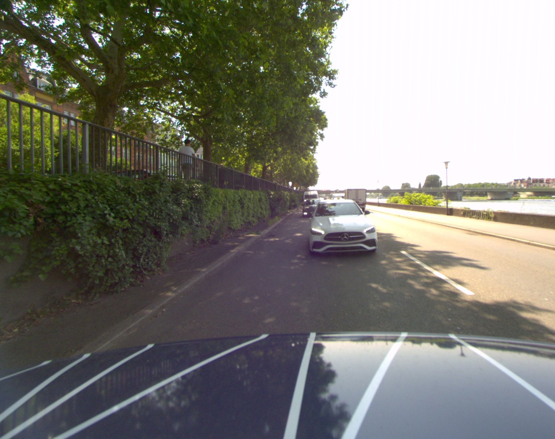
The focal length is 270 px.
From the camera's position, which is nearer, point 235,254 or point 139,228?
point 139,228

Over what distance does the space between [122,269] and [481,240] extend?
11047 mm

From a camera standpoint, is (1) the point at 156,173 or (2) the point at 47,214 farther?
(1) the point at 156,173

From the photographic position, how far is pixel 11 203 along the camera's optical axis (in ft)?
11.2

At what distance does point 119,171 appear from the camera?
17.9ft

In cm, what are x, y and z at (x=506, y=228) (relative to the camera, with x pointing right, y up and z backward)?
(1071, -47, -1136)

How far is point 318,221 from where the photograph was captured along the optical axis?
830 centimetres

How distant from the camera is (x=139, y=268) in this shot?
5.23 meters

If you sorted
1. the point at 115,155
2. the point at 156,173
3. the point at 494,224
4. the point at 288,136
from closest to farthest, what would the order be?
the point at 115,155
the point at 156,173
the point at 494,224
the point at 288,136

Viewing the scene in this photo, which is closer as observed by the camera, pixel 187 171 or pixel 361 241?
pixel 361 241

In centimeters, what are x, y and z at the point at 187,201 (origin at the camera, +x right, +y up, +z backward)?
(-198, 44, -641)

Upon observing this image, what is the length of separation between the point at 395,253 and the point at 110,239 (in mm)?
6633

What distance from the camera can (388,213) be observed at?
24165 millimetres

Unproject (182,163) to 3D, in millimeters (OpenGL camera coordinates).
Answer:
(-2578, 1561, -7819)

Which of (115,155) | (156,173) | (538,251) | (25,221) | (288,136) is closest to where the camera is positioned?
(25,221)

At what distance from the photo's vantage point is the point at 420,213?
22648 millimetres

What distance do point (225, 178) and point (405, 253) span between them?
7.57 m

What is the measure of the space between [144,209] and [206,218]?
2.91m

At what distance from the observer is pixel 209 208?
8509 mm

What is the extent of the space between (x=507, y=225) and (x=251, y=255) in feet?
42.4

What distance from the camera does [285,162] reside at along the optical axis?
43143 mm

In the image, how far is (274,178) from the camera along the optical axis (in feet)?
183

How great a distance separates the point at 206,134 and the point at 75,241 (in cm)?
1538
